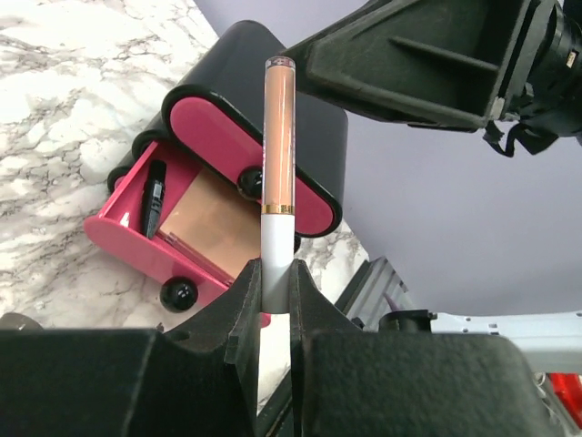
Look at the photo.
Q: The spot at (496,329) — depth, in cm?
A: 39.0 cm
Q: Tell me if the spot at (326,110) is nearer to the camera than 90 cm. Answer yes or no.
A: Yes
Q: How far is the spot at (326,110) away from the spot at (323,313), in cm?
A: 36.7 cm
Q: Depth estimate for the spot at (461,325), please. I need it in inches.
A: 16.1 in
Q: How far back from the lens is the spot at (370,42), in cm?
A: 13.8 cm
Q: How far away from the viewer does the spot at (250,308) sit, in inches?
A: 3.7 in
